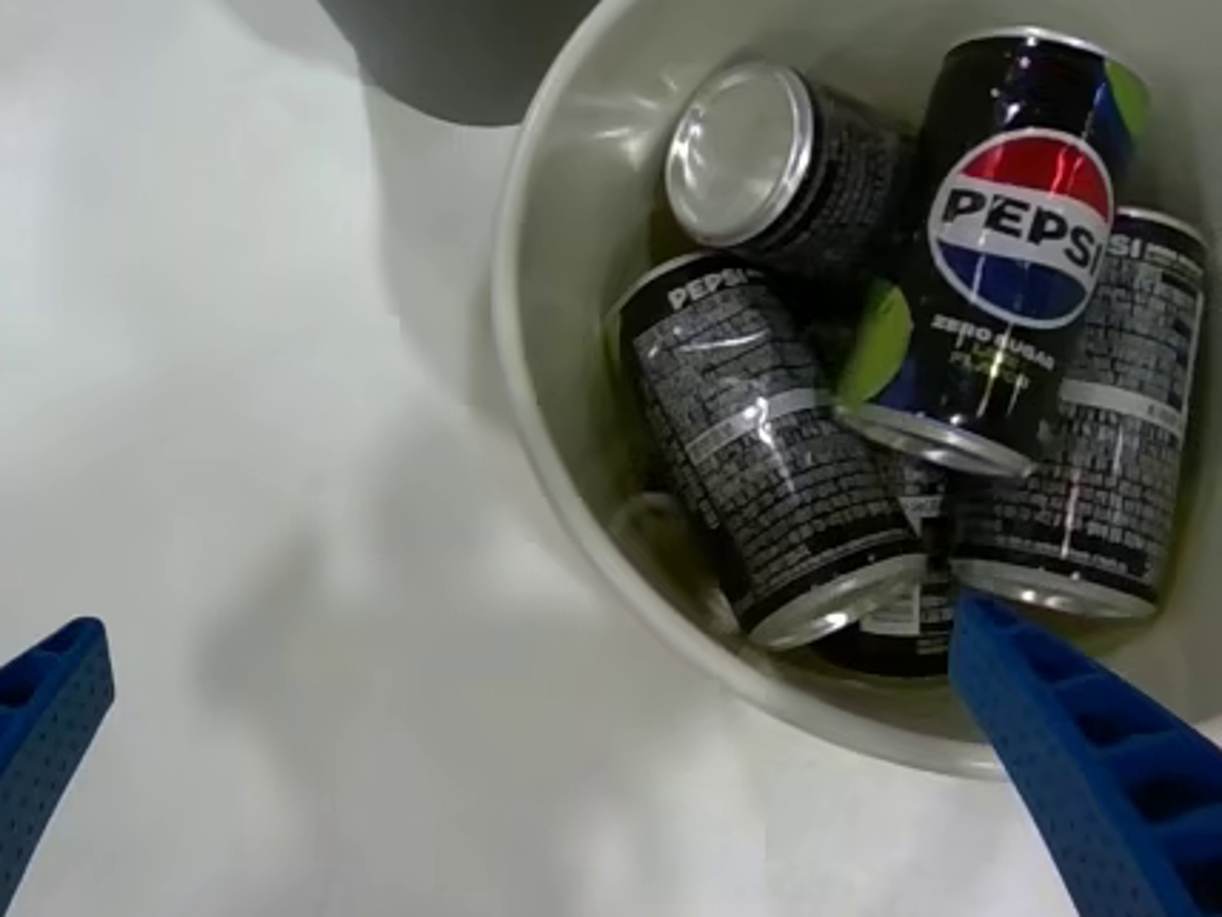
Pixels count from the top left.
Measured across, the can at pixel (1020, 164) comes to 4.5 cm.
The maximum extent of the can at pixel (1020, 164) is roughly 11.3 cm.
